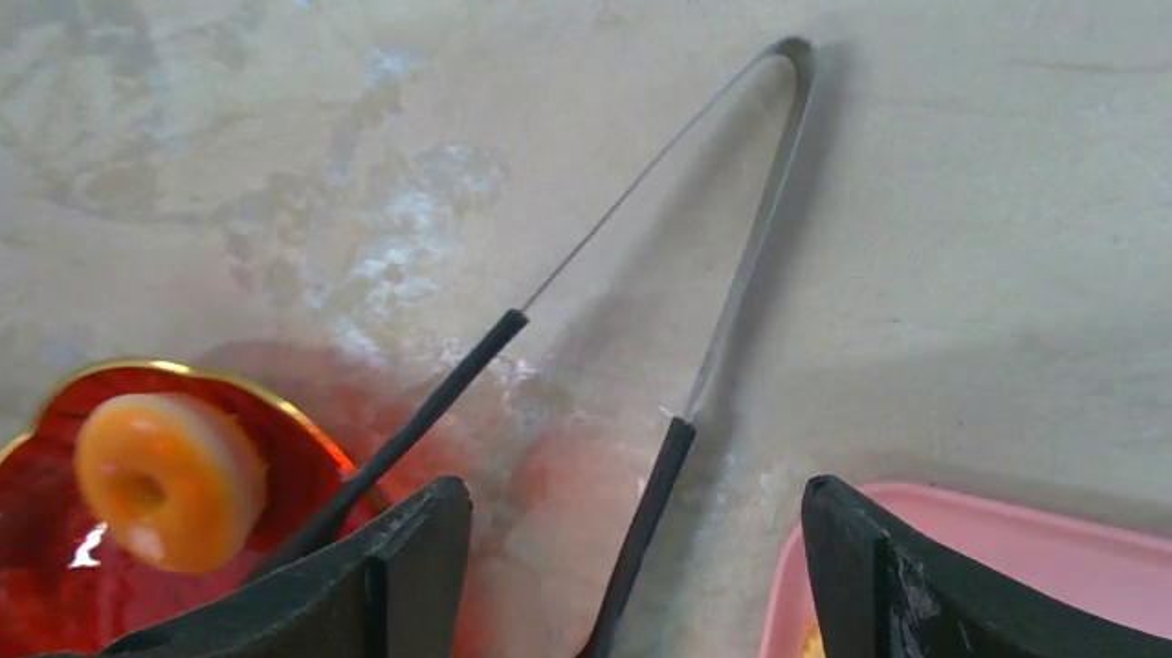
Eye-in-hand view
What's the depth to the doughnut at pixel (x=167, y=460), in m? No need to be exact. I'd say 0.27 meters.
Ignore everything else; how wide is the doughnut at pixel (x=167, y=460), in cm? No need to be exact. Around 7 centimeters, I'd say.
